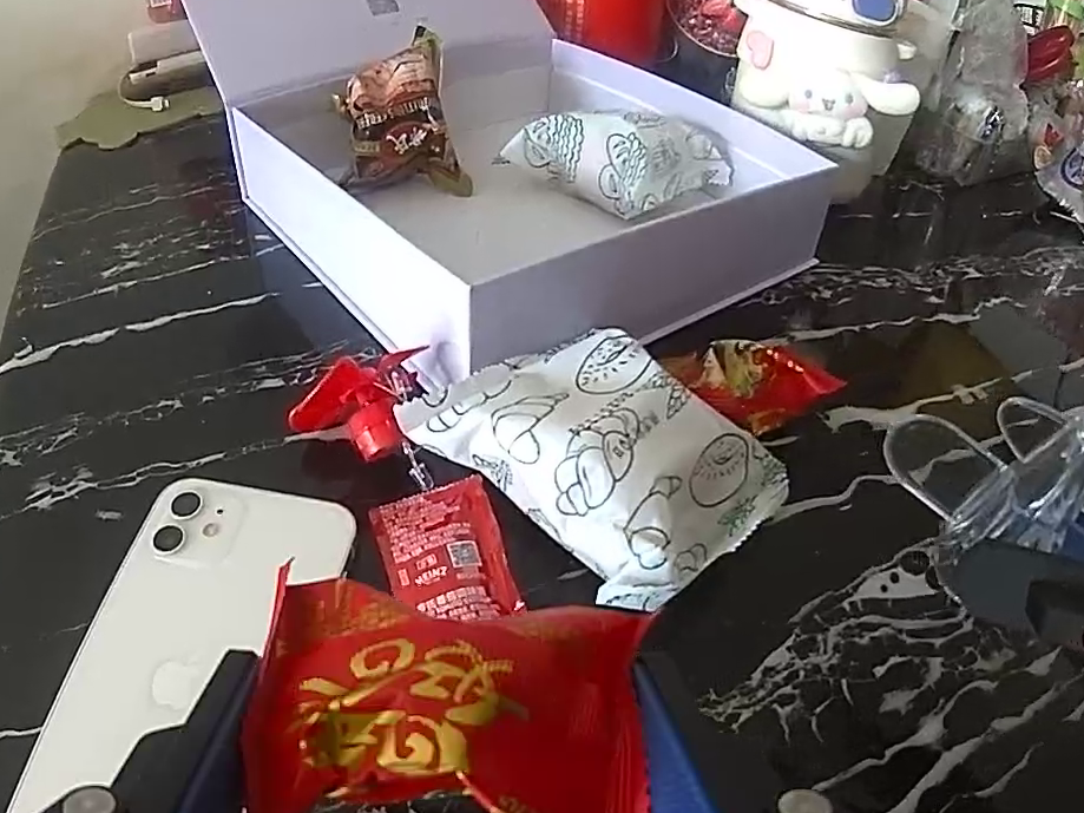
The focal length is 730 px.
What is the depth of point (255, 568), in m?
0.212
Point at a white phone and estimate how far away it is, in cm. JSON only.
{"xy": [192, 595], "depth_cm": 20.5}
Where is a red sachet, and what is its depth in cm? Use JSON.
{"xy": [756, 387], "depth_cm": 24.7}
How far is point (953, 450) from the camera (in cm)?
24.9
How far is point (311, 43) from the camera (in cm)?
35.2
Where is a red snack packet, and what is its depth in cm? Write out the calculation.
Position in the image: (442, 546)
Opposite edges: (388, 579), (501, 542)
Span in the image = sqrt((501 - 388)^2 + (579 - 542)^2) = 119 px
Physical span: about 3.6 cm
Depth = focal length * physical span / span in the image = 730 * 3.6 / 119 = 22.1 cm
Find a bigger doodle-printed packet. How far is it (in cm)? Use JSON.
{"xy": [632, 472], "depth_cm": 18.6}
